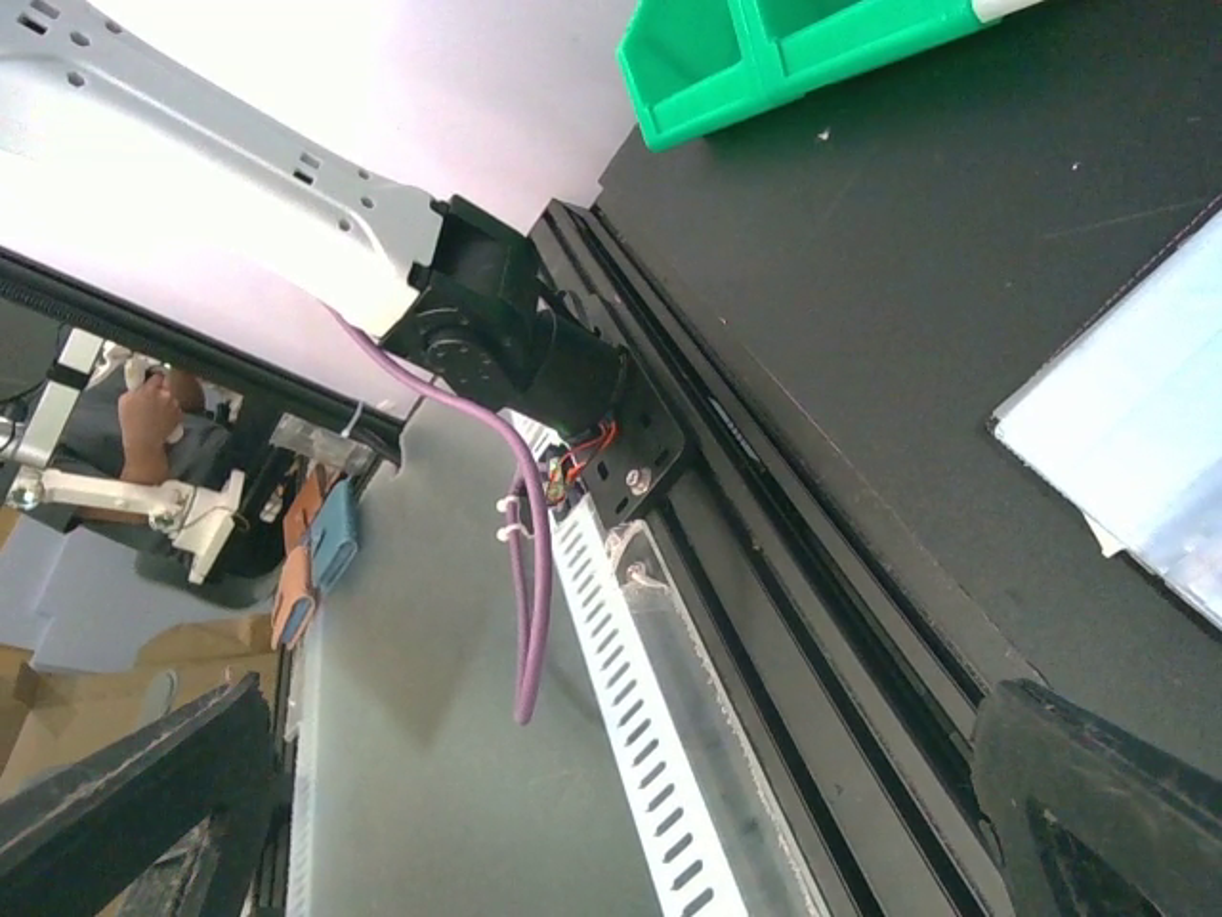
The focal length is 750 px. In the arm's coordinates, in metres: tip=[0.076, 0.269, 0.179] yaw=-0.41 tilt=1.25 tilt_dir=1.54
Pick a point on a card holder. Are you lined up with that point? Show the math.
Card holder: pixel (1146, 421)
Going straight down, the gripper lands at: (1141, 861)
Error right in the picture: about 0.047 m
Error up in the picture: about 0.105 m
Picture right, in the arm's axes = (cos(yaw), sin(yaw)) = (cos(-0.41), sin(-0.41)) = (0.917, -0.399)
Picture up, in the arm's axes = (-sin(yaw), cos(yaw)) = (0.399, 0.917)
Move = error right * picture right + error up * picture up = 0.047 * (0.917, -0.399) + 0.105 * (0.399, 0.917) = (0.085, 0.078) m
Goal = tip + move = (0.076, 0.269) + (0.085, 0.078) = (0.161, 0.347) m
Distance to move = sqrt(0.085^2 + 0.078^2) = 0.115 m
Lined up (within 0.02 m)? 0.115 >= 0.02, so no
